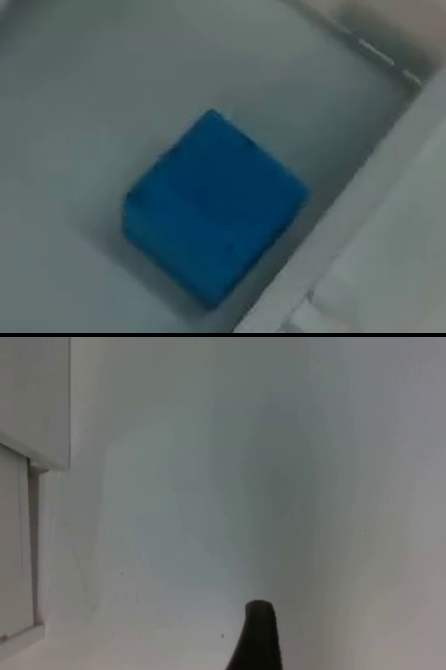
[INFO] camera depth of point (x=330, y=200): 0.433 meters.
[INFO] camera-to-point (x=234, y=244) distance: 0.371 meters.
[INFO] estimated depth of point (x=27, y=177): 0.440 meters.
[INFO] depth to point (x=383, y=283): 0.417 meters.
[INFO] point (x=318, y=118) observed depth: 0.452 meters.
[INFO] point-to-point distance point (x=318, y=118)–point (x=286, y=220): 0.081 meters.
